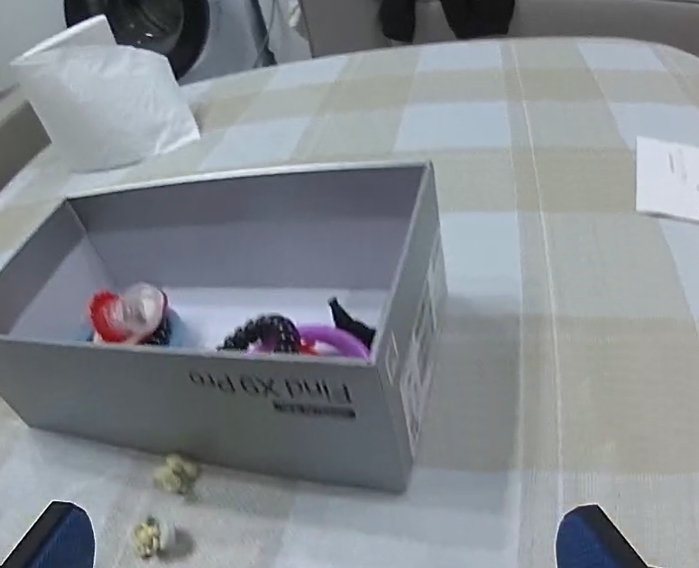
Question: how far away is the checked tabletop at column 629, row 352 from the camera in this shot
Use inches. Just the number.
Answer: 7.6

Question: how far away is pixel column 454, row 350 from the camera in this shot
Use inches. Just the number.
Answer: 8.3

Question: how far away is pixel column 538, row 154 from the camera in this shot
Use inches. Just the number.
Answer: 12.3

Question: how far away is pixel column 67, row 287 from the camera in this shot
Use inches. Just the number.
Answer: 9.9

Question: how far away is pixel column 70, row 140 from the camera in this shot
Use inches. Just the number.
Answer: 16.8

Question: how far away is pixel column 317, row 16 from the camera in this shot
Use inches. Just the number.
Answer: 44.6

